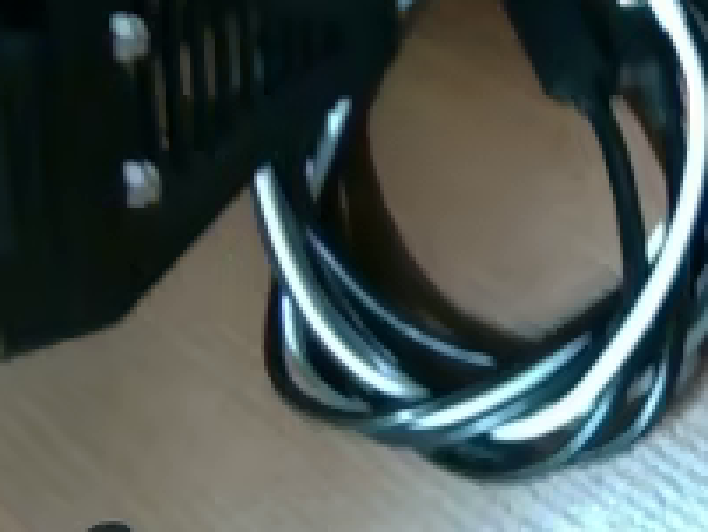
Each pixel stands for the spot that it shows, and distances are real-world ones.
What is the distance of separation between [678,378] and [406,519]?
67 millimetres

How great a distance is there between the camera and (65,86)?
0.155 metres

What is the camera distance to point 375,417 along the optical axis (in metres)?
0.226

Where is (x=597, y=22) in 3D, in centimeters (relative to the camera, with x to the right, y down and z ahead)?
(4.6, -4.5, 20.8)

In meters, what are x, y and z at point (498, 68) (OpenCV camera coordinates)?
(0.030, -0.040, 0.231)

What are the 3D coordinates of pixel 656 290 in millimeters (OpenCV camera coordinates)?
(52, 4, 192)

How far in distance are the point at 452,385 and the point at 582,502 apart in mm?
33

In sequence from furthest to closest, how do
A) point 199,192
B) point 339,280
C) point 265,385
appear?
point 265,385, point 339,280, point 199,192

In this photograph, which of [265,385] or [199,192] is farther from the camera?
[265,385]

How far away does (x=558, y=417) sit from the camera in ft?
0.676

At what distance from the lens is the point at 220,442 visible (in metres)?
0.267

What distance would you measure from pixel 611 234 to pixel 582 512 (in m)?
0.054

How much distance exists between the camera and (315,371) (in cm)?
24.2

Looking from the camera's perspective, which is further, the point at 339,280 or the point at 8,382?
the point at 8,382

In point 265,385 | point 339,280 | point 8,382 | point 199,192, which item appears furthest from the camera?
point 8,382

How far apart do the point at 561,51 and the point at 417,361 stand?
6.7cm

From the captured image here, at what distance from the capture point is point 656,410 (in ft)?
0.664

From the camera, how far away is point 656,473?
20.9 cm

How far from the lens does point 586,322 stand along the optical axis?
0.212m

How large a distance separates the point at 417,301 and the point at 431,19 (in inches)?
2.34

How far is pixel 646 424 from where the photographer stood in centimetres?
20.4
